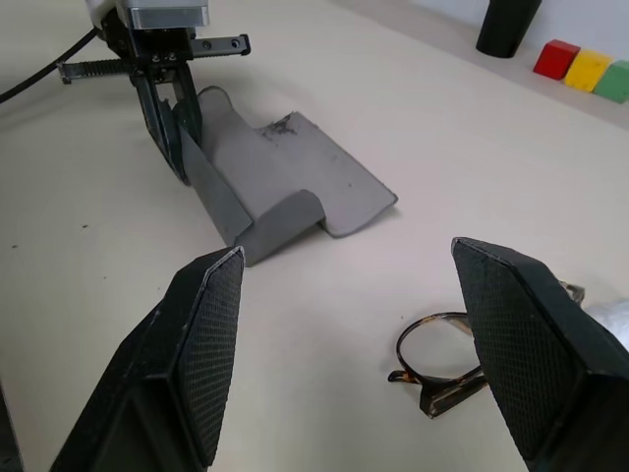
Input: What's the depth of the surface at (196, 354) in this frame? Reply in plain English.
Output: As far as I can tell, the surface at (196, 354) is 6.5 centimeters from the camera.
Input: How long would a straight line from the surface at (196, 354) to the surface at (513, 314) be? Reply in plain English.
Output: The Euclidean distance from the surface at (196, 354) to the surface at (513, 314) measures 5.8 centimeters.
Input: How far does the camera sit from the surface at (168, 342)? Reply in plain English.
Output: The surface at (168, 342) has a depth from the camera of 6.2 centimeters.
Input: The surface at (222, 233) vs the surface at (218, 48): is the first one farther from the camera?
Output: Nope
